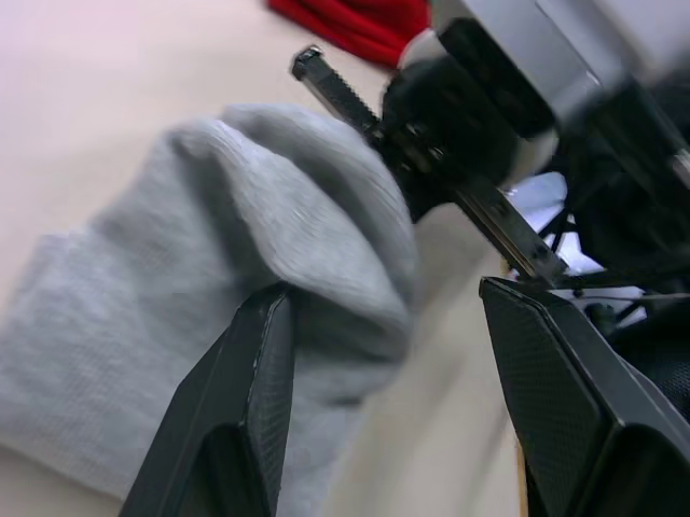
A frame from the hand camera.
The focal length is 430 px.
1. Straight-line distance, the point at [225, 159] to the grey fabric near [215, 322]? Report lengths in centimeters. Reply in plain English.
A string stretched from the point at [225, 159] to the grey fabric near [215, 322] would measure 3.4 centimeters.
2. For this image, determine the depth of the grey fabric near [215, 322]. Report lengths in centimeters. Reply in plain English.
Looking through the camera, the grey fabric near [215, 322] is about 8.9 centimeters away.
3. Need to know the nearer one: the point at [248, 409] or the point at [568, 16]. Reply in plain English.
From the camera's viewpoint, the closer of the point at [248, 409] and the point at [568, 16] is the point at [248, 409].
